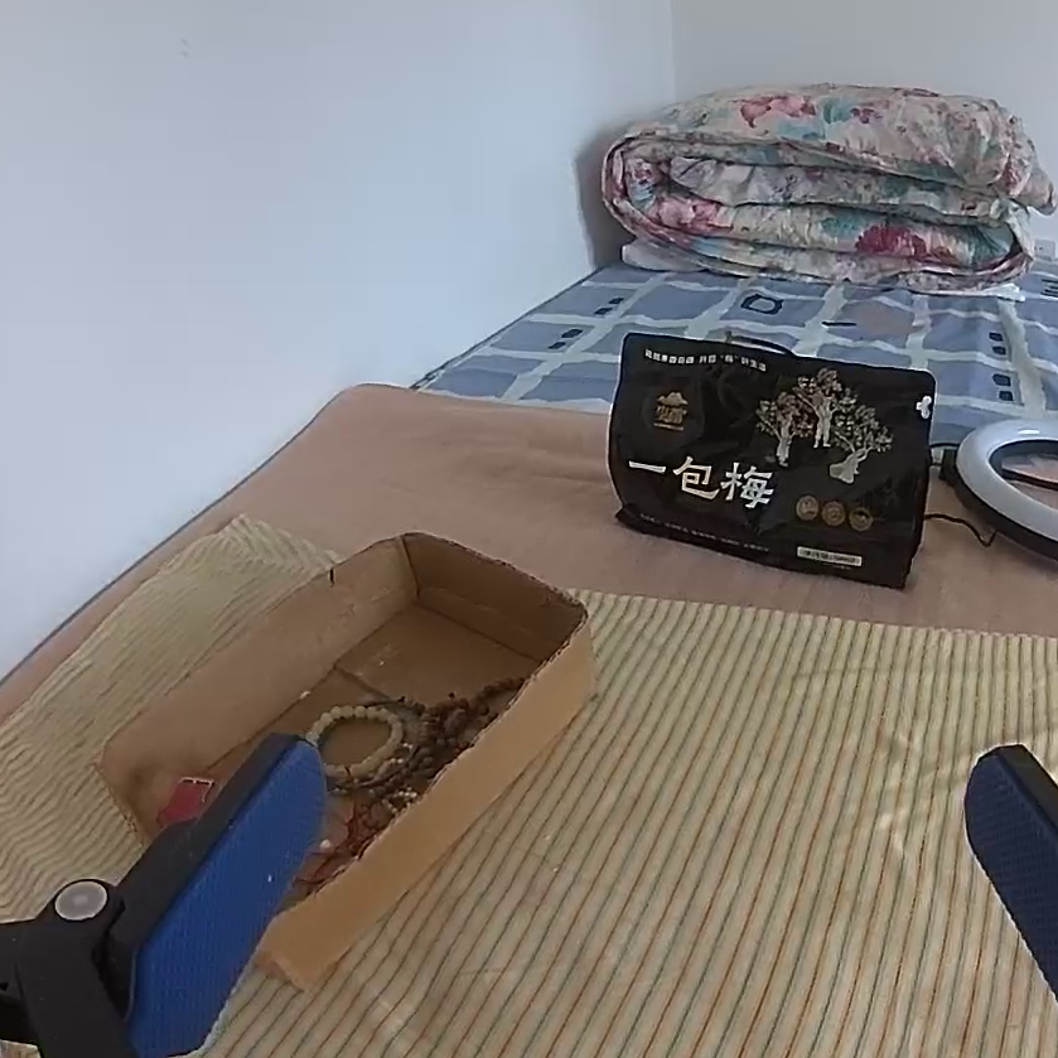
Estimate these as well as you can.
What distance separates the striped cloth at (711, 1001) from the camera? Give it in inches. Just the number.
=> 11.4
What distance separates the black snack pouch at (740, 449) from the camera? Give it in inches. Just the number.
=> 21.7
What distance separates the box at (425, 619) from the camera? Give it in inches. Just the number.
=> 20.0
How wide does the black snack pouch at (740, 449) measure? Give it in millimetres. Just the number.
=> 149
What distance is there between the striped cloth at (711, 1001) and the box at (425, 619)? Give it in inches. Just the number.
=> 12.4
